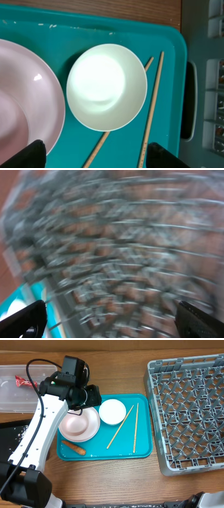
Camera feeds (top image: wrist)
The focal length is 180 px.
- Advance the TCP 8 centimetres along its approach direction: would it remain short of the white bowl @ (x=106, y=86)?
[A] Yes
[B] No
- [A]
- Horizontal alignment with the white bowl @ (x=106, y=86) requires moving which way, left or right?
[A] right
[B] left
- [A]
